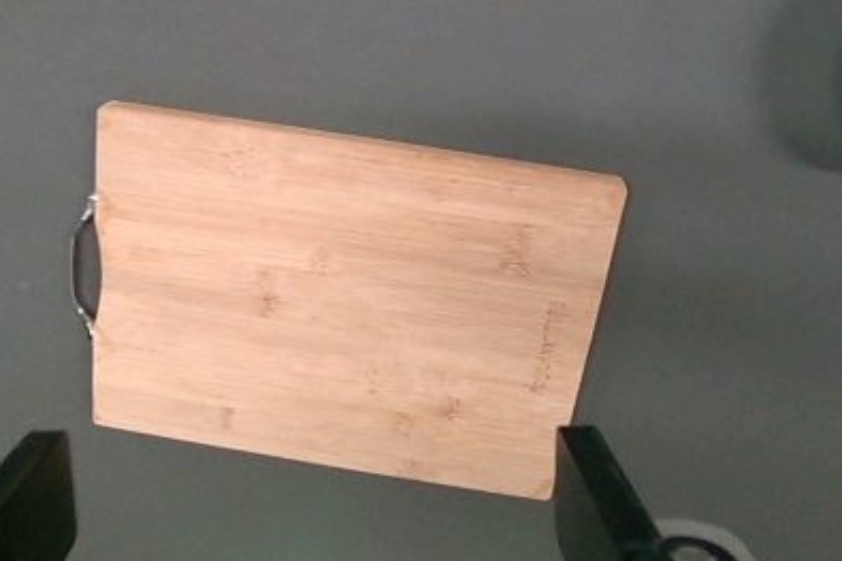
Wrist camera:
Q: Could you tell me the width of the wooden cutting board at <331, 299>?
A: 32.3 centimetres
